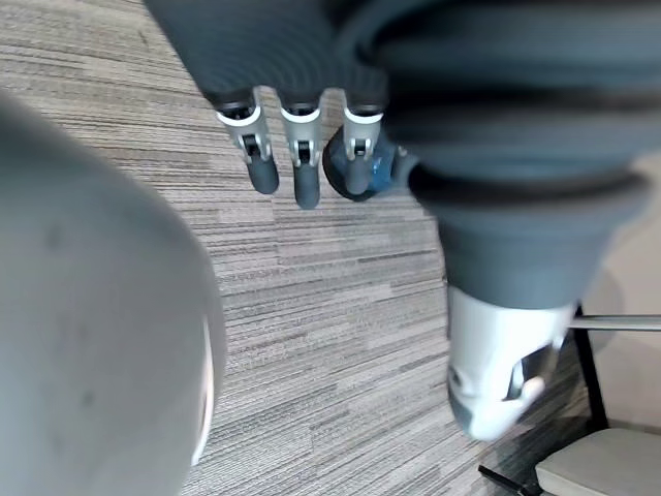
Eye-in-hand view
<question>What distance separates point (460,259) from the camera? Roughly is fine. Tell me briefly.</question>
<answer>Maybe 82 millimetres.</answer>
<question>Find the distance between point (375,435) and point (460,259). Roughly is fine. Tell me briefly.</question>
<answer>Around 725 millimetres, point to point.</answer>
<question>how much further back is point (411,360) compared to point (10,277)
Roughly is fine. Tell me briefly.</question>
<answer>Point (411,360) is 659 millimetres farther back.</answer>
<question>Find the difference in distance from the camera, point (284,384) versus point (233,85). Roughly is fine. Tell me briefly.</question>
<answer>by 525 millimetres</answer>
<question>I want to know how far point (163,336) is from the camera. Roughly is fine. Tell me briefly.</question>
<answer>Roughly 181 millimetres.</answer>
